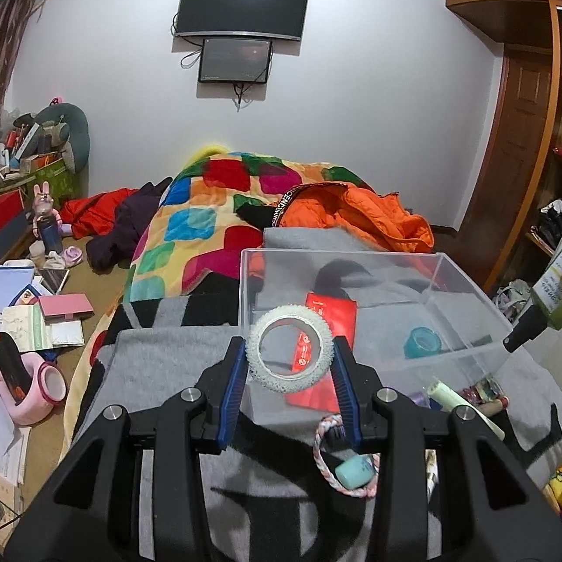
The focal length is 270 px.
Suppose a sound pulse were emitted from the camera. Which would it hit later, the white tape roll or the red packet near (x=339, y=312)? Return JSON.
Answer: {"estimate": "the red packet"}
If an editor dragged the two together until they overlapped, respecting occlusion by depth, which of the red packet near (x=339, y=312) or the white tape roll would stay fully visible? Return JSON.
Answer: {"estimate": "the white tape roll"}
